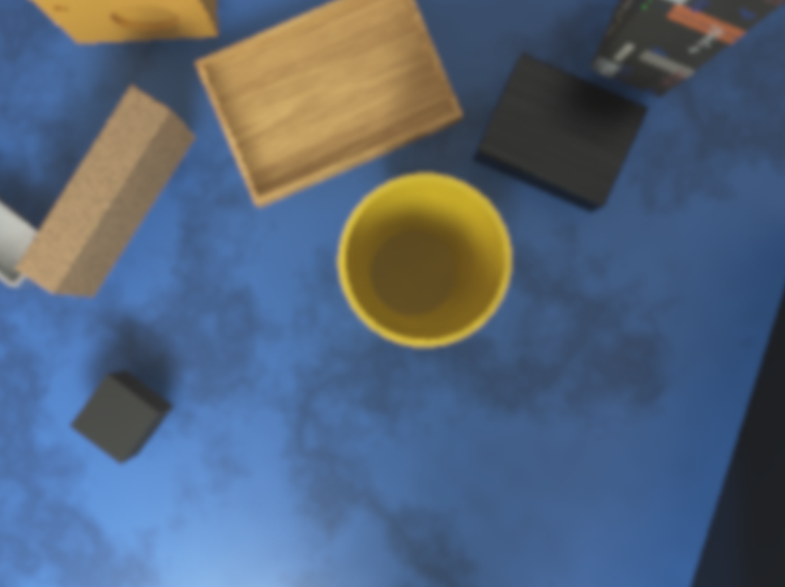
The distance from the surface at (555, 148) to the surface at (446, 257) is 87 mm.
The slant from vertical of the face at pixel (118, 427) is 90°.
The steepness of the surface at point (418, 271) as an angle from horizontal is 0°.
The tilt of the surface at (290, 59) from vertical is 90°.
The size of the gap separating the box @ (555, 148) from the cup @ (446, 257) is 45 mm.
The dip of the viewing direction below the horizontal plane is 88°.
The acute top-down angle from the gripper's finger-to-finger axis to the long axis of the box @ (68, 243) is 58°.
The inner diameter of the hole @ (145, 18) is 38 mm.
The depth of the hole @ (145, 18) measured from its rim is 5 mm.
